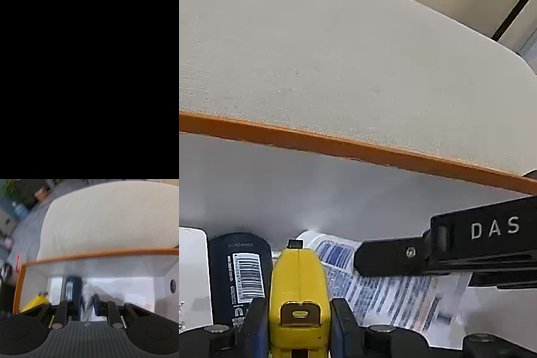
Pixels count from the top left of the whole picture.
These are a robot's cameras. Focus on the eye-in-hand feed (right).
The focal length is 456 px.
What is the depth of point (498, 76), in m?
0.54
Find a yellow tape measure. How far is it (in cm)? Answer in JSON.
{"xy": [298, 311], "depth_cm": 12.8}
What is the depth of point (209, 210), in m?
0.28
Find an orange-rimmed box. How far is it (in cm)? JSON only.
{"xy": [303, 140], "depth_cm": 23.8}
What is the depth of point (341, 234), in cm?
32.5
